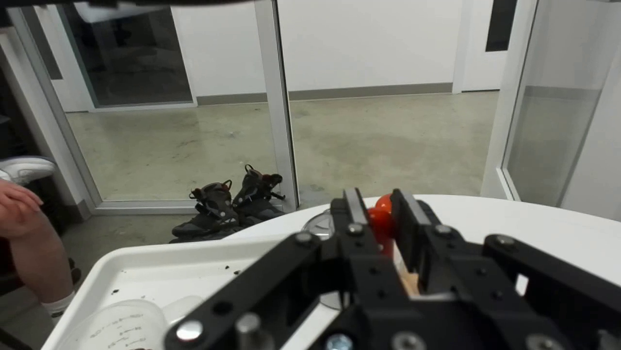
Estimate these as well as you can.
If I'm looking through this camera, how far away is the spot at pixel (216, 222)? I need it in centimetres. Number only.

148

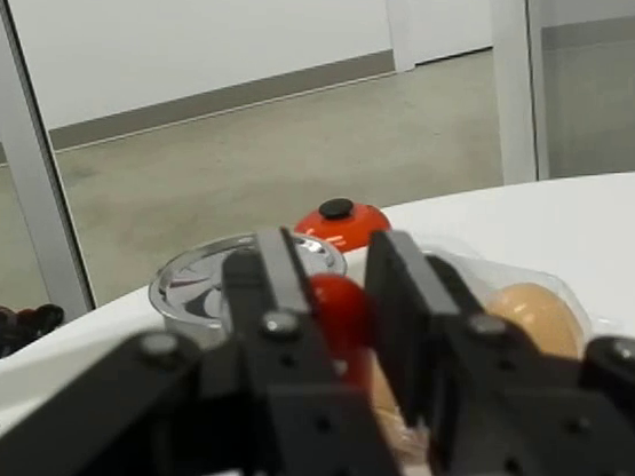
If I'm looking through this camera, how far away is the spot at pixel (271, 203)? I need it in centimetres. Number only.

222

